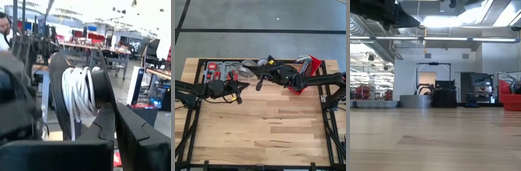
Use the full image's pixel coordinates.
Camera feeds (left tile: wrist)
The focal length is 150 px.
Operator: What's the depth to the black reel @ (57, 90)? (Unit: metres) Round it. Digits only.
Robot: 0.1
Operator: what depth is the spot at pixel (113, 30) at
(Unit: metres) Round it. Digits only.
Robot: 5.1
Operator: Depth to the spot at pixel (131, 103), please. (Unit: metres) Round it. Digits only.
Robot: 2.4
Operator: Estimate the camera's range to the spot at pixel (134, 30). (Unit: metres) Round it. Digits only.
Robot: 4.9
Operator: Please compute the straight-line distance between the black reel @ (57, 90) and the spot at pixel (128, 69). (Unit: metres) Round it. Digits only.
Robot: 5.6
